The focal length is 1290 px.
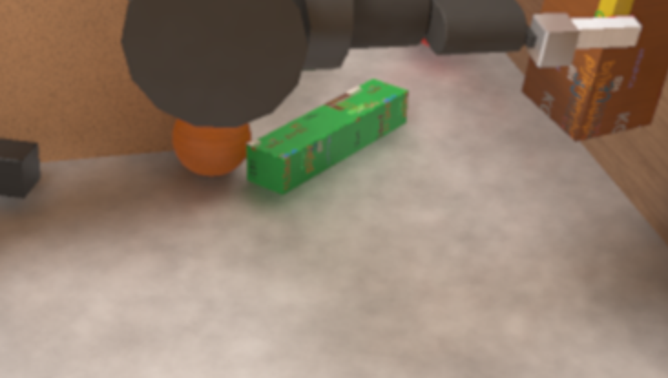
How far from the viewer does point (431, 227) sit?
3.650ft

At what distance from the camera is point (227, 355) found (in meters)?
0.943

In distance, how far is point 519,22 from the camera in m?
0.803

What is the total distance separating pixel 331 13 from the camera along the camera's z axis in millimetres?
770

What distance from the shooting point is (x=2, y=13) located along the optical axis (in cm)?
111.2

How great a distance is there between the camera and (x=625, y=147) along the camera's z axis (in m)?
1.166

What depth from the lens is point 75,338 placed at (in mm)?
954

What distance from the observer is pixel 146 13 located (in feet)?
2.398

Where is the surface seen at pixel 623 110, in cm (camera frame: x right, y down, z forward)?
(20.2, -5.5, 89.7)

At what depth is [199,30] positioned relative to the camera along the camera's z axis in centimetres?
73.5
